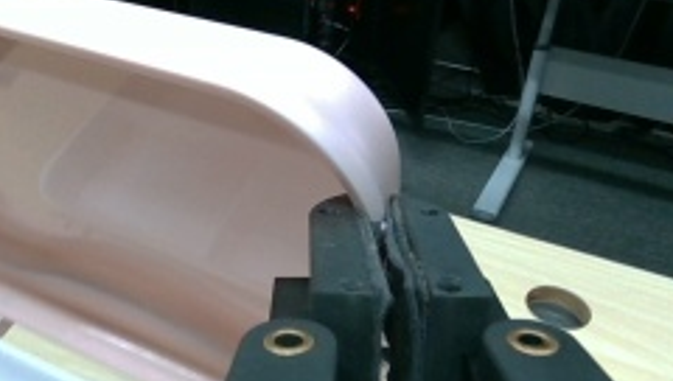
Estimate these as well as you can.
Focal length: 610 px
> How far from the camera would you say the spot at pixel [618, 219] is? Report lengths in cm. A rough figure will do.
174
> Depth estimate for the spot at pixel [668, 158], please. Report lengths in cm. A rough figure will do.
207
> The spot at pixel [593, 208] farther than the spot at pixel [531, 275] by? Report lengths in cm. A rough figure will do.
126
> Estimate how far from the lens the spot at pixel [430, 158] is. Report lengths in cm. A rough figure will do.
199
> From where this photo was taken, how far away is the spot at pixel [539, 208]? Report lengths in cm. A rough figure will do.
176
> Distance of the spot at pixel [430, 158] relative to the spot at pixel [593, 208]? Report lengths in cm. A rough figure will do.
51
